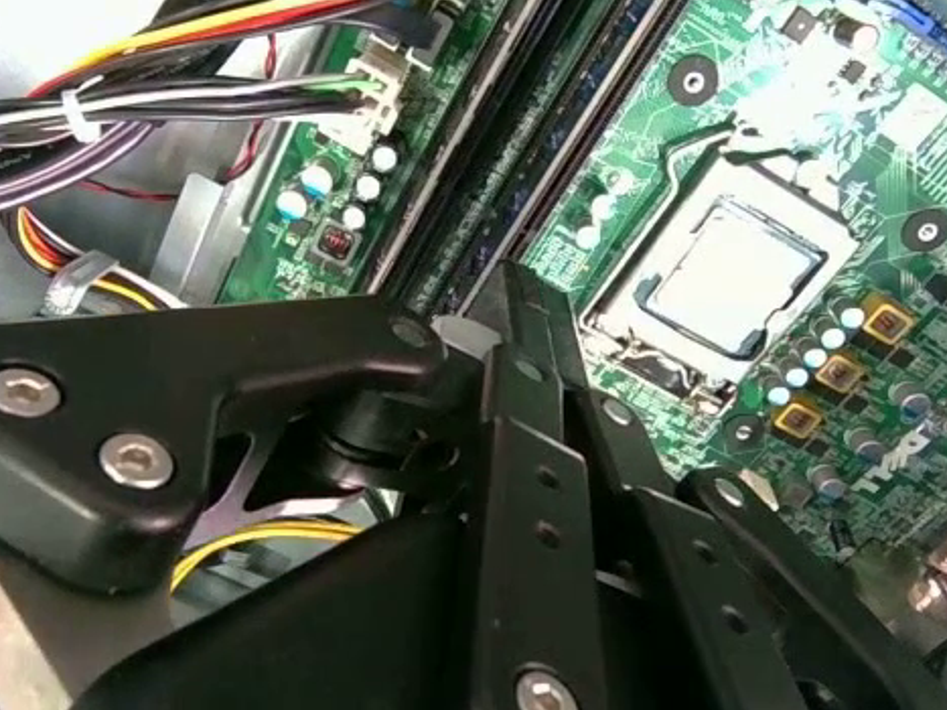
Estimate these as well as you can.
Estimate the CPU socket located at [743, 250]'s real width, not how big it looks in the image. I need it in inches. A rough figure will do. 2 in
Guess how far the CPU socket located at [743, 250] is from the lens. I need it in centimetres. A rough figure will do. 21 cm
